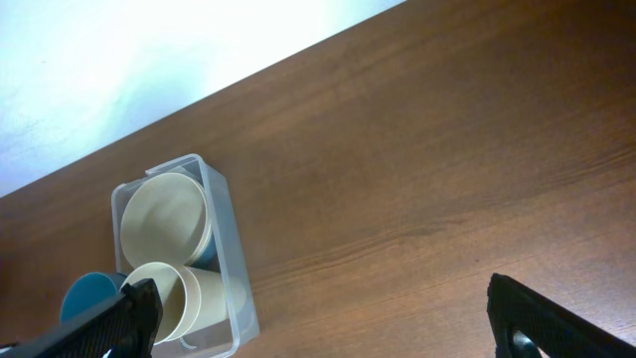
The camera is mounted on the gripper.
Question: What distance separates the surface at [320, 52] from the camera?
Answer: 63.9 cm

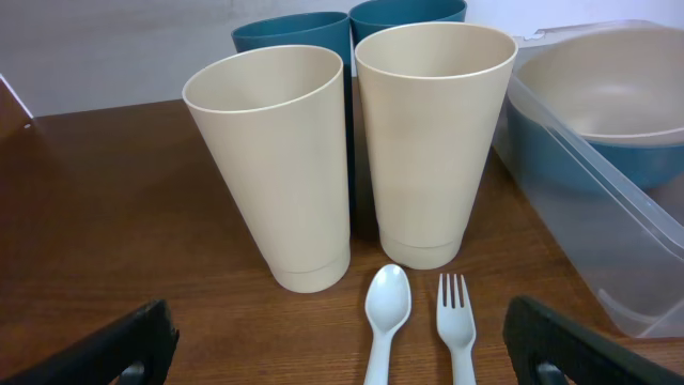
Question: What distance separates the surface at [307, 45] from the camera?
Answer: 22.2 cm

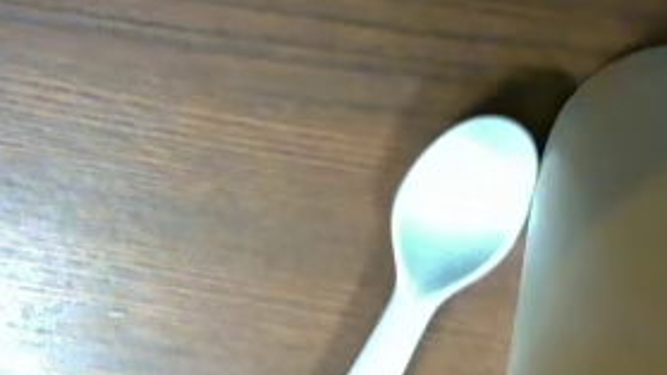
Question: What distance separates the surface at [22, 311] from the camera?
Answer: 24.7 cm

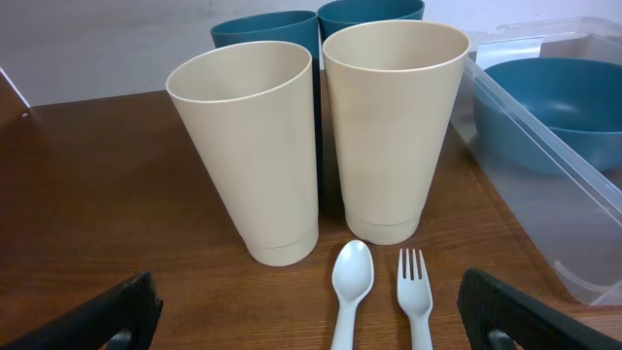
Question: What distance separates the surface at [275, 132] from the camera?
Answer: 18.2 cm

